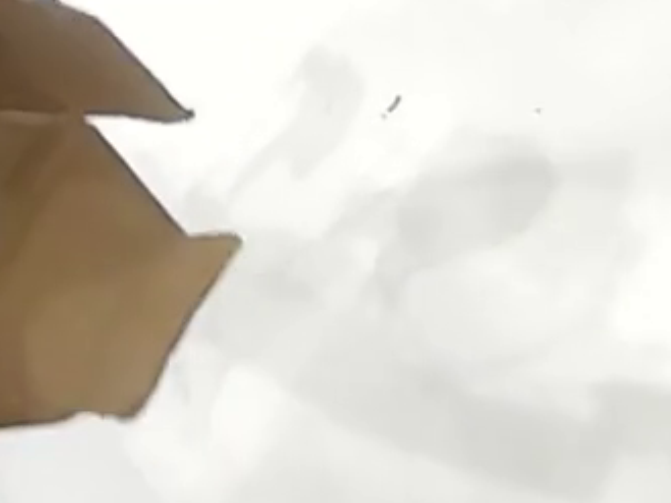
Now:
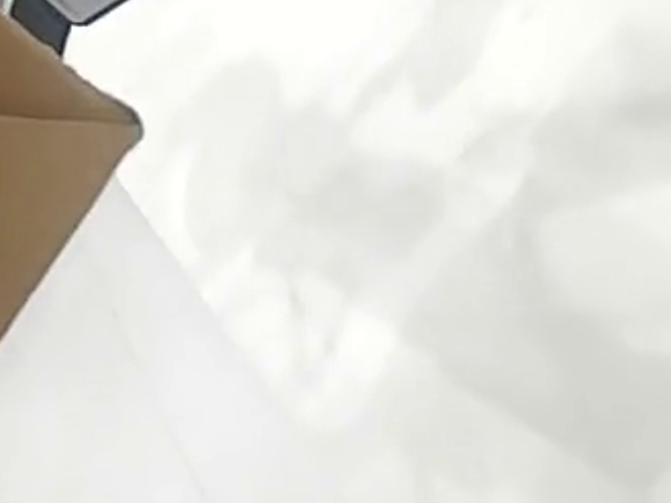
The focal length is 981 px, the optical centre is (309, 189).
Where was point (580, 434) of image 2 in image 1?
[447, 489]
